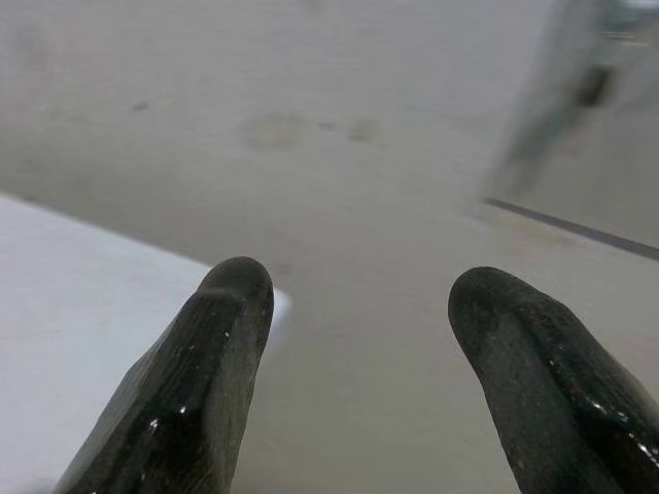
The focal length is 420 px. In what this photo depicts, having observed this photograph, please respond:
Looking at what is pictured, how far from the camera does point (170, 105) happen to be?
49.5 centimetres

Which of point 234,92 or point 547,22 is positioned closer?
point 547,22

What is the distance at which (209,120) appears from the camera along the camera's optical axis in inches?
19.13

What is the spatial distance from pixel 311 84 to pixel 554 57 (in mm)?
232

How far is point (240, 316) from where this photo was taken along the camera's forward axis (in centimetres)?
7.3

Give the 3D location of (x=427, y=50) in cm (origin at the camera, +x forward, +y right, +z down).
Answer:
(40.1, 9.2, -18.9)

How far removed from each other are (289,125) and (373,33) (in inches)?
4.97

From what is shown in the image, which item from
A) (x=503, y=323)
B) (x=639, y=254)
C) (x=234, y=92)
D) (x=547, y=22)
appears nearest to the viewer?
(x=503, y=323)

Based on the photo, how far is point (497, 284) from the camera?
88mm

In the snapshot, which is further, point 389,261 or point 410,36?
point 389,261

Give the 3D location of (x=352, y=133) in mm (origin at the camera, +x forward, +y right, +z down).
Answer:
(444, 22, -120)

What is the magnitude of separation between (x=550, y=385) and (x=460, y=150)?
1.272 ft

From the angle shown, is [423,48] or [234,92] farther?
[234,92]

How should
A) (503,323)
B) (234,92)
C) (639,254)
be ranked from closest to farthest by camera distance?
(503,323)
(639,254)
(234,92)

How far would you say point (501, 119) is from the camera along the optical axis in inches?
15.79

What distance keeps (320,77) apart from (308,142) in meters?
0.068

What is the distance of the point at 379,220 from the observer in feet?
1.527

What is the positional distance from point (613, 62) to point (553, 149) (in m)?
0.084

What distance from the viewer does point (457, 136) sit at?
0.417m

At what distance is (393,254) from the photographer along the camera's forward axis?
474mm

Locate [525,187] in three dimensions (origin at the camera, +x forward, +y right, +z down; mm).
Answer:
(414, 193, -58)

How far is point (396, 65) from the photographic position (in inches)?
16.25

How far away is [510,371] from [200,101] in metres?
0.485
